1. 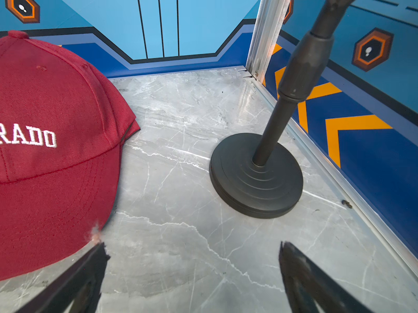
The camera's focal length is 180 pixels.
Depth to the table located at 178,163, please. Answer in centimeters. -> 23.7 centimetres
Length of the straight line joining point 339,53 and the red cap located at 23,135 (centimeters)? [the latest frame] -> 41.8 centimetres
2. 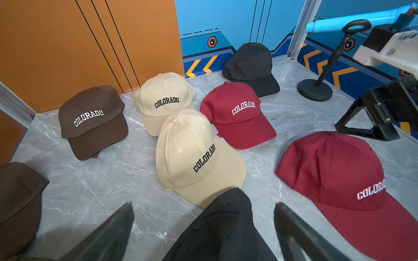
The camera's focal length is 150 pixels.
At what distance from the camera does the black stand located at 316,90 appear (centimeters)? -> 53.9 centimetres
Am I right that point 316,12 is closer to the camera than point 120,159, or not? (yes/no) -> no
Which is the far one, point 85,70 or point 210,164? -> point 85,70
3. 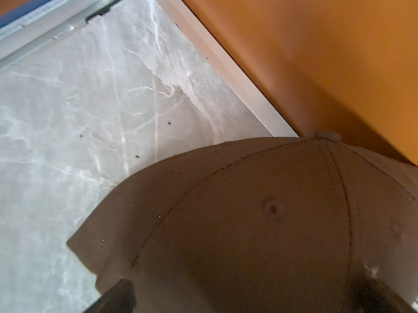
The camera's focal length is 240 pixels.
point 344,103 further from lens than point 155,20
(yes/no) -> no
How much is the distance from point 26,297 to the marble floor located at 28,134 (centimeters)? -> 8.2 centimetres
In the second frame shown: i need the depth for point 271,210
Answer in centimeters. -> 32.3 centimetres
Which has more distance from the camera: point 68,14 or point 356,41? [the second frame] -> point 356,41
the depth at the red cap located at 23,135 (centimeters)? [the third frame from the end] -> 14.2 centimetres
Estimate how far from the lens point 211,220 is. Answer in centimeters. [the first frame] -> 19.5 centimetres
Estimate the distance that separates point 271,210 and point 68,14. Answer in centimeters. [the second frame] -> 71.9 centimetres
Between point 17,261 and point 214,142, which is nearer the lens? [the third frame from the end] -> point 17,261
